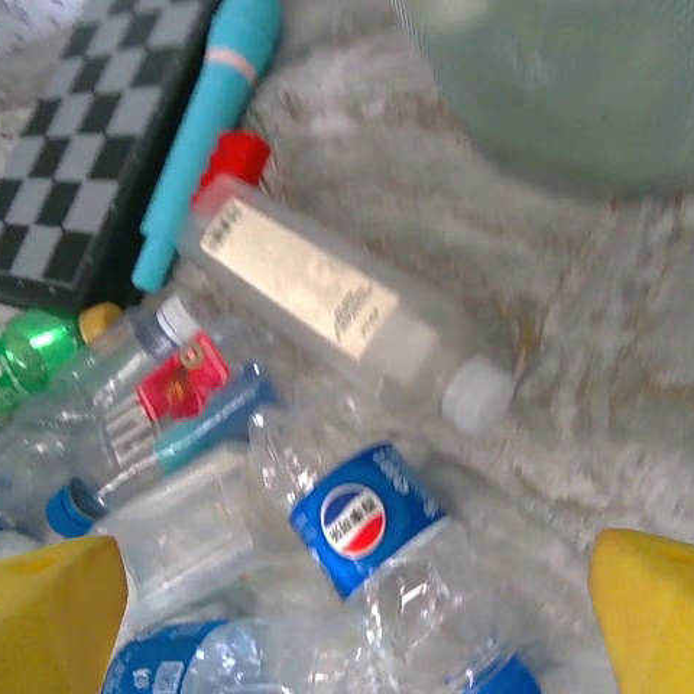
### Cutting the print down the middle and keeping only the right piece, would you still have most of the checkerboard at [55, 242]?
no

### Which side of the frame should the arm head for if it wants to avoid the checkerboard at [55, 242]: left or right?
right

